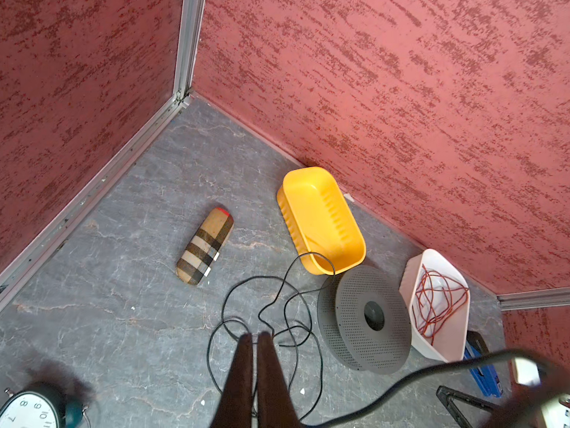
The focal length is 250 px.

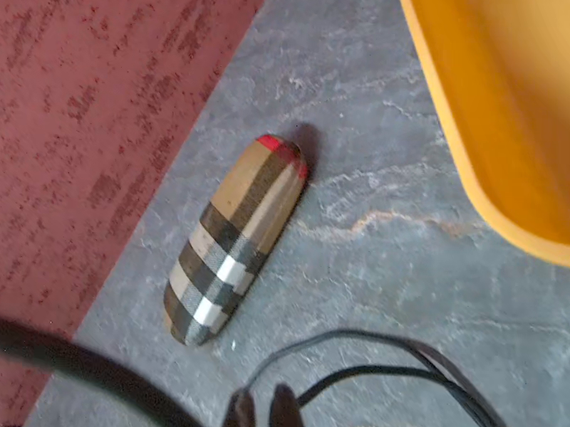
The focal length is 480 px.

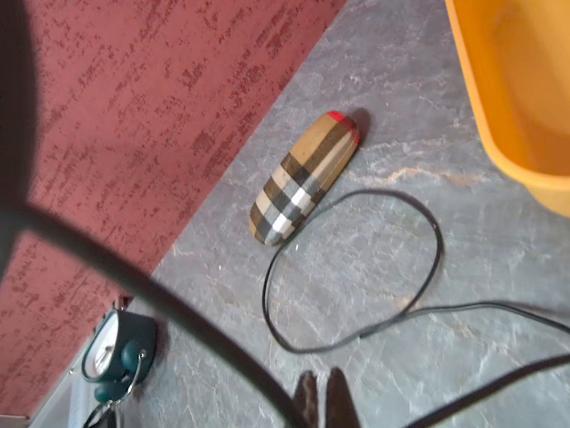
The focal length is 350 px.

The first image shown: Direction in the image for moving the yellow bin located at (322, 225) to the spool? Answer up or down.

down

